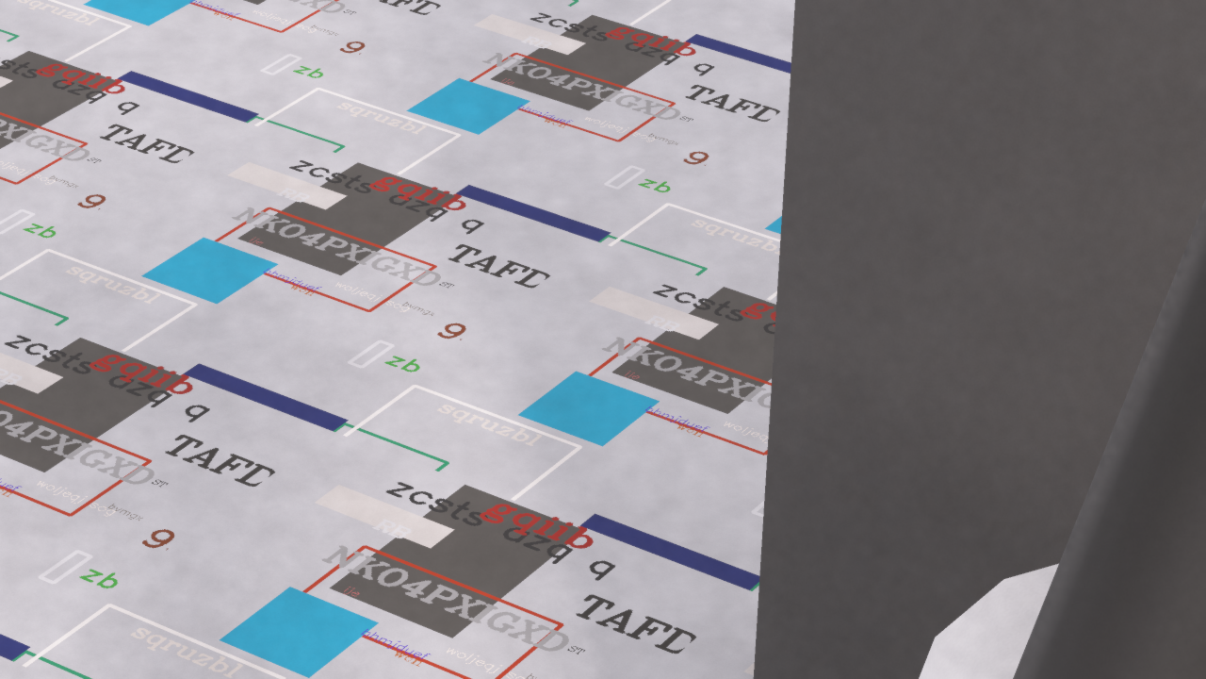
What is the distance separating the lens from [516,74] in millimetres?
3194

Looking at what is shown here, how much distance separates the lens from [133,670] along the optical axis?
2.421 m

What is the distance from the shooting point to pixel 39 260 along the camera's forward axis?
9.472 feet

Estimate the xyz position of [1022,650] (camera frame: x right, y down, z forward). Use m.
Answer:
(0.088, 0.065, 0.784)

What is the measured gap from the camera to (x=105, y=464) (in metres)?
2.636

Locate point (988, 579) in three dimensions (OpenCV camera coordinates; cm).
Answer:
(18.9, 11.7, 182.6)

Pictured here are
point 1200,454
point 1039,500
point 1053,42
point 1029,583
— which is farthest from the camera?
point 1039,500

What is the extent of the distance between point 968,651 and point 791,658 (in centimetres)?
112.4

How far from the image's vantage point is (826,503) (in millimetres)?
1864

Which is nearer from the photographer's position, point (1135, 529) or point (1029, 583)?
point (1135, 529)

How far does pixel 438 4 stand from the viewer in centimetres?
331.1

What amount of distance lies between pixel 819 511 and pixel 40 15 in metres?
1.565

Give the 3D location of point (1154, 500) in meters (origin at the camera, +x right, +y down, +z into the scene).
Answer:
(0.105, 0.031, 0.710)

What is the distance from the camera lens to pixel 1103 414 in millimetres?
1746

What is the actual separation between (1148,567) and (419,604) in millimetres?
1805

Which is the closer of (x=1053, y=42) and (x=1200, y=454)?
(x=1200, y=454)

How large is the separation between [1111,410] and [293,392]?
1.089 m

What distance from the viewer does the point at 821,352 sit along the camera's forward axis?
1825mm

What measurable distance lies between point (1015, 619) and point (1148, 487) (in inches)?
3.60

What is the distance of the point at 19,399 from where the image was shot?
2.709m

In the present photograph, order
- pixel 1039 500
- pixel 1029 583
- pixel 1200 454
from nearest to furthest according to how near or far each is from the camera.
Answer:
1. pixel 1200 454
2. pixel 1029 583
3. pixel 1039 500

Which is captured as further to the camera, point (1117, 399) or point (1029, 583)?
point (1117, 399)
